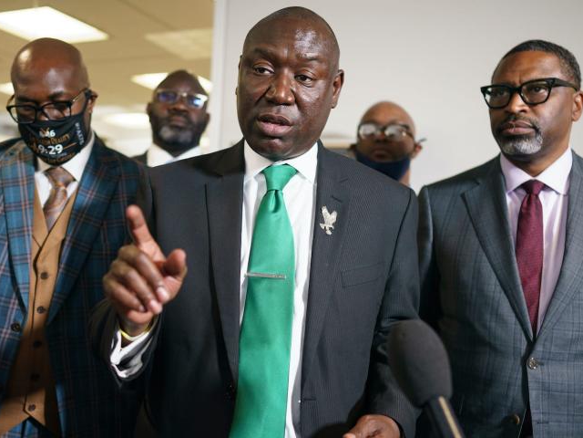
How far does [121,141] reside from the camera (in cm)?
1075

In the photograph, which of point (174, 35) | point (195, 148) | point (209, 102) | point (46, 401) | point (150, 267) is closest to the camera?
point (150, 267)

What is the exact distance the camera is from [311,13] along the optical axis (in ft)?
5.03

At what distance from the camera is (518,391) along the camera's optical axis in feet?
6.13

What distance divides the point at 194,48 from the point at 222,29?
73 cm

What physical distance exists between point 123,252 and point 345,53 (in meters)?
3.21

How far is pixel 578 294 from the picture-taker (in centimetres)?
187

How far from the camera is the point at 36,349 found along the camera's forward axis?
6.15ft

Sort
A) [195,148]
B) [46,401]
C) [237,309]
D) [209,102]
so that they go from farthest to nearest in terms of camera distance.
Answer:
[209,102], [195,148], [46,401], [237,309]

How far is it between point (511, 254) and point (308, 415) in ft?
2.66

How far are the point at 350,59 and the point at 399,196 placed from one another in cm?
265

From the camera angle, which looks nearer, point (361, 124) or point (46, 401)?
point (46, 401)

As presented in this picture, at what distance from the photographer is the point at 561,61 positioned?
80.6 inches

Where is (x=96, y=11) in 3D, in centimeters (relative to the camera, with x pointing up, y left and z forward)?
(154, 145, 520)

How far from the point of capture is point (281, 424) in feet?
4.56

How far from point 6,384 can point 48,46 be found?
3.16 feet

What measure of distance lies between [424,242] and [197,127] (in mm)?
1811

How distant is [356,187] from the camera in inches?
62.4

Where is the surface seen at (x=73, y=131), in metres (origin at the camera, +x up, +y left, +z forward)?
(0.25, 0.63, 2.01)

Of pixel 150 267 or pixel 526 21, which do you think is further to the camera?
pixel 526 21

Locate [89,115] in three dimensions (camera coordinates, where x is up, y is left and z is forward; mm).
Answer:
(314, 613, 2121)

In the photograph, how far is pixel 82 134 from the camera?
2.04 m
